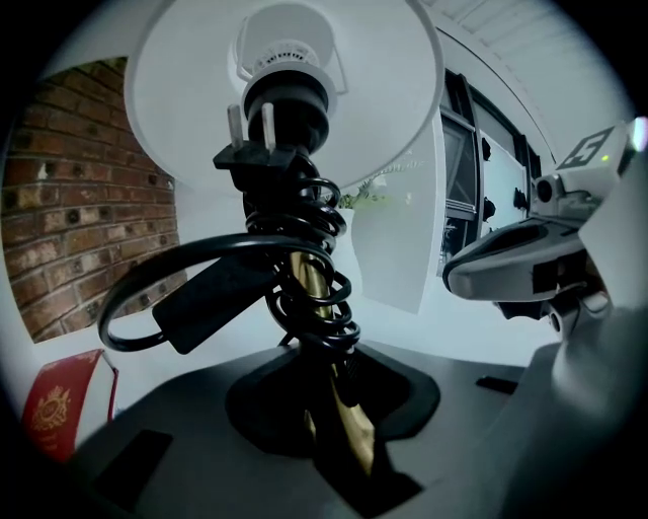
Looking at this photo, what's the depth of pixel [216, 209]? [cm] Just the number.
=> 53.1
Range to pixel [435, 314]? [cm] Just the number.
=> 28.3
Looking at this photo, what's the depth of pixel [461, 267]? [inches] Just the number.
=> 3.3
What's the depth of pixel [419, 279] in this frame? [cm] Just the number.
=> 26.3
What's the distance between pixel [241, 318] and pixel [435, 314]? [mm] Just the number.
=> 392
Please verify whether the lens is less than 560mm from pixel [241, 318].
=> yes
